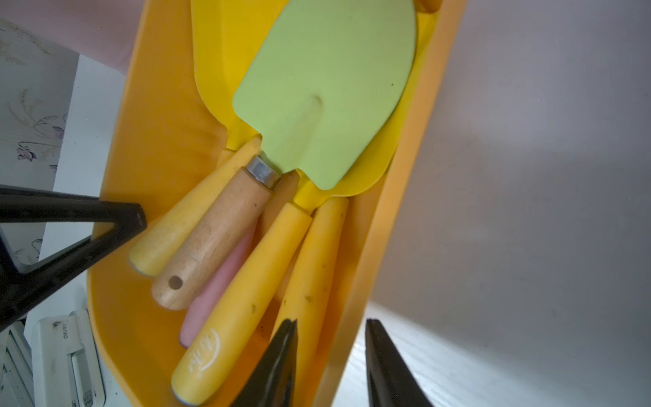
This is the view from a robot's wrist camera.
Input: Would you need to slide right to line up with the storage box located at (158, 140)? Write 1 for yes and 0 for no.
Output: 0
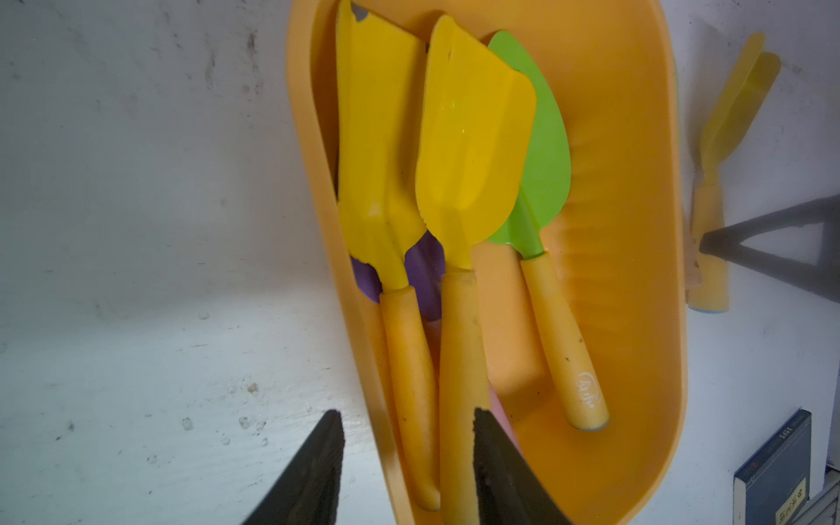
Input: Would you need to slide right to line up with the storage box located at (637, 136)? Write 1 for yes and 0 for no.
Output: 1
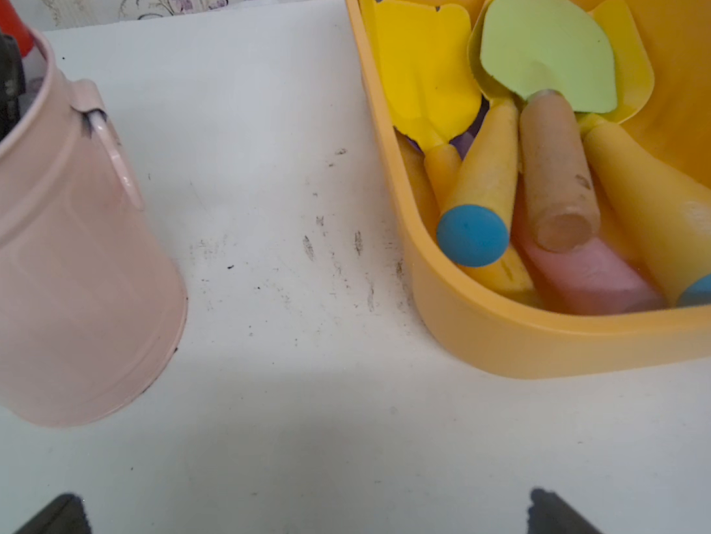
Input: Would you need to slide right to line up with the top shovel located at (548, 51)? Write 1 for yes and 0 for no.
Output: 1
